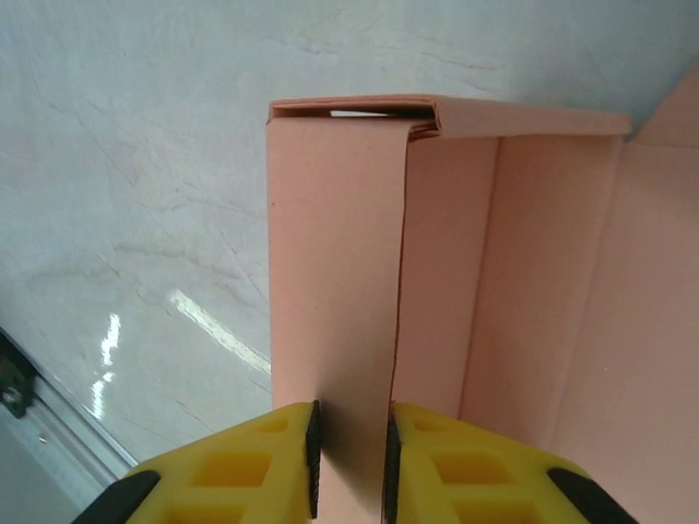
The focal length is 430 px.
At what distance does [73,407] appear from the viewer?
0.367 m

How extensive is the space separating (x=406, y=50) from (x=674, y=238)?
0.368ft

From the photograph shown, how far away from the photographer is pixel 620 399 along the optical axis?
15.3 cm

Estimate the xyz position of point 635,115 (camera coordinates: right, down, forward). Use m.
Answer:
(0.093, -0.047, 0.136)

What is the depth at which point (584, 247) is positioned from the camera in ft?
0.480

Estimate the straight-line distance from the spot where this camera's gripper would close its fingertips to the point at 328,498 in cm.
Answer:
1.9

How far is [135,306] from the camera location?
28.6 cm

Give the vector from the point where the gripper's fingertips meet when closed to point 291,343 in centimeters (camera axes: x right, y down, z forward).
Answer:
(-1.3, -1.8, 0.1)

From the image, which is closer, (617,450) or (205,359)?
(617,450)

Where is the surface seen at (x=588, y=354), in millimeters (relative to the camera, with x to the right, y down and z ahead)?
(89, 33, 155)

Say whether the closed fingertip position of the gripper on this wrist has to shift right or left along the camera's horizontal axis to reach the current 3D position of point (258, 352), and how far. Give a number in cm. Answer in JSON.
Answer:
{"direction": "left", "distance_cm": 5.0}

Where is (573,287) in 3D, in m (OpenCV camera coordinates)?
(0.082, 0.009, 0.152)

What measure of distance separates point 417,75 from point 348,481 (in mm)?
141

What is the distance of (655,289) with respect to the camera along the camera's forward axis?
138 millimetres

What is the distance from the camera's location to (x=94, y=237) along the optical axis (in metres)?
0.287

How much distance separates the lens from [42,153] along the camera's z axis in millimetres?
290

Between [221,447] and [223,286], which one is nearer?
[221,447]

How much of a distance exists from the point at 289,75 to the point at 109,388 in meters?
0.278

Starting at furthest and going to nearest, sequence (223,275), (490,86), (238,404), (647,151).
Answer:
(238,404)
(223,275)
(490,86)
(647,151)

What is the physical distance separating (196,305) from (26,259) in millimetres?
184

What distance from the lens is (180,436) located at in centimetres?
30.2

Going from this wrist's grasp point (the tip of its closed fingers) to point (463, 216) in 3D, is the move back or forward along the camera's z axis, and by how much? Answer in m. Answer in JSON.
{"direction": "forward", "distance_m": 0.058}

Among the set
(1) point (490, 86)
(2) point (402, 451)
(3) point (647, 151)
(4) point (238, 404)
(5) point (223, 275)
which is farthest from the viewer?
(4) point (238, 404)

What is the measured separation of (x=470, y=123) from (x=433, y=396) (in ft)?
0.396

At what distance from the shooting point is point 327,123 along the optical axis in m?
0.075

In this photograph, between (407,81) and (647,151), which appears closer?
(647,151)

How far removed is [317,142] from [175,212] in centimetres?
19.1
